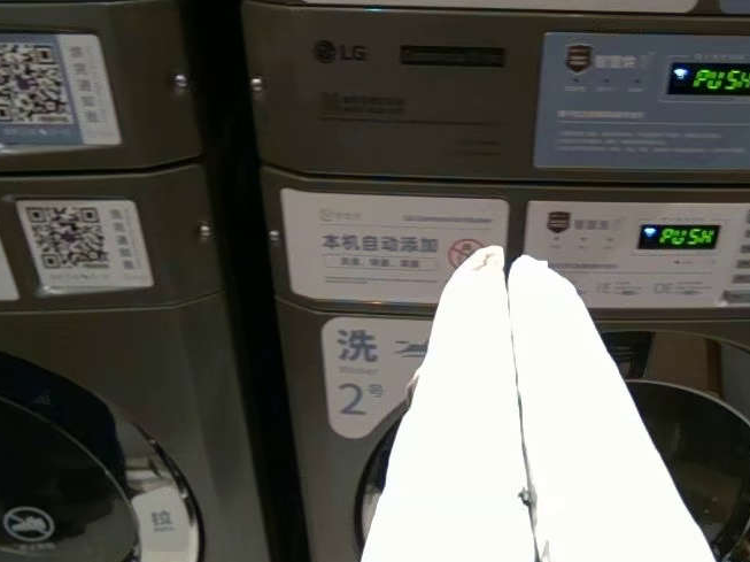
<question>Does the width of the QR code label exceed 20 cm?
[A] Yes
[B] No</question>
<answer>B</answer>
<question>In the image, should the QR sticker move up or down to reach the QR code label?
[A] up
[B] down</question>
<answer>B</answer>
